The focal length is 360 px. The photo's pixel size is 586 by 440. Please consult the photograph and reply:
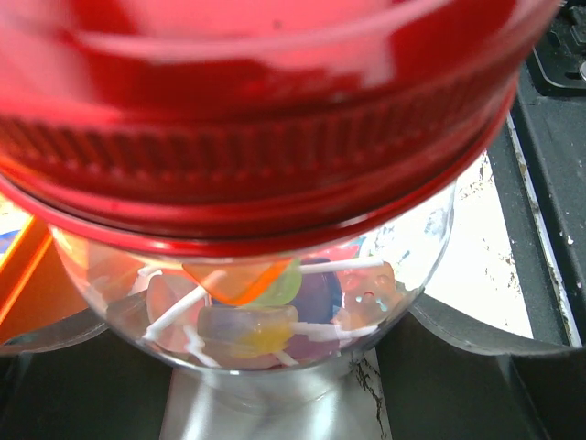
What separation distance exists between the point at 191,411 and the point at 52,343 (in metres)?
0.073

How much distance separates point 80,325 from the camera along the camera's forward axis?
8.2 centimetres

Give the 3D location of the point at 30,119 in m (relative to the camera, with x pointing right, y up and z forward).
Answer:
(-0.029, 0.012, 0.039)

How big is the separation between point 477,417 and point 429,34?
0.061 meters

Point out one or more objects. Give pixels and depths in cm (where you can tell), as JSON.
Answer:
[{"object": "glass jar", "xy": [276, 321]}, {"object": "red lid", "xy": [257, 120], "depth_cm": 4.1}]

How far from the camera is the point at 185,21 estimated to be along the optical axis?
0.039 m

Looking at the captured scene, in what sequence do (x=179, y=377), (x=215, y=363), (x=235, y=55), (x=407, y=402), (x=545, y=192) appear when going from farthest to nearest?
(x=545, y=192), (x=179, y=377), (x=407, y=402), (x=215, y=363), (x=235, y=55)

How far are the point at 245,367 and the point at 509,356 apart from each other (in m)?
0.046

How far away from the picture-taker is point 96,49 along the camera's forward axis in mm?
39

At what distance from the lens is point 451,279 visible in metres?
0.153

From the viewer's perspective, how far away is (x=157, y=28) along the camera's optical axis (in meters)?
0.039

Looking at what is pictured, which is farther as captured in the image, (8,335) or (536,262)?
(536,262)

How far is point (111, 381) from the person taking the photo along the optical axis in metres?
0.079

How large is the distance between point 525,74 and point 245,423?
25.0 centimetres

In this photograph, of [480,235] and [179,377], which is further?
[480,235]

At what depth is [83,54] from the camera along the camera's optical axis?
39 mm

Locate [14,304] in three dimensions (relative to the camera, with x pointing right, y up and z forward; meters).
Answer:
(-0.075, -0.021, 0.095)

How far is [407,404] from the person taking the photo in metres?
0.093
